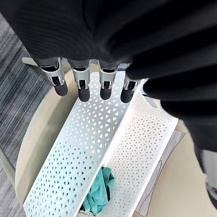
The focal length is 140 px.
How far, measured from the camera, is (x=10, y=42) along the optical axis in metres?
0.53

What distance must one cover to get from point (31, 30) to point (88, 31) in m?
0.03

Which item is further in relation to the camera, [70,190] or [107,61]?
[70,190]

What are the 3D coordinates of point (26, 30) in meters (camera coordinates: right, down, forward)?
(-0.040, -0.038, 0.071)

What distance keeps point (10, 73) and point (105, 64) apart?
594 mm

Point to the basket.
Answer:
[95, 151]

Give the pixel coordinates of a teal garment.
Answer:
(98, 193)

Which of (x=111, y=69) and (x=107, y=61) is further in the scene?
(x=111, y=69)

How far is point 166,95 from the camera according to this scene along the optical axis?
0.07 metres

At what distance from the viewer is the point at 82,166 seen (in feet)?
0.66

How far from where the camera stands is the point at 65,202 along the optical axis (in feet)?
0.65

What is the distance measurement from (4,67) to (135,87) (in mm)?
593

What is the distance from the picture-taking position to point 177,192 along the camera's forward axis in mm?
432

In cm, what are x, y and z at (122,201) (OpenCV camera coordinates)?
(3.8, 24.9, 37.1)

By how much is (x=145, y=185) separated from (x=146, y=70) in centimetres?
37.8

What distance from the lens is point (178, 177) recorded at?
0.44 metres

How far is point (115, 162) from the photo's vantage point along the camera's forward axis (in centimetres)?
42.1

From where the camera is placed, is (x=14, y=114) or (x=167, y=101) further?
(x=14, y=114)

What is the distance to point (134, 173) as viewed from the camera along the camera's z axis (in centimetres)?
38.8
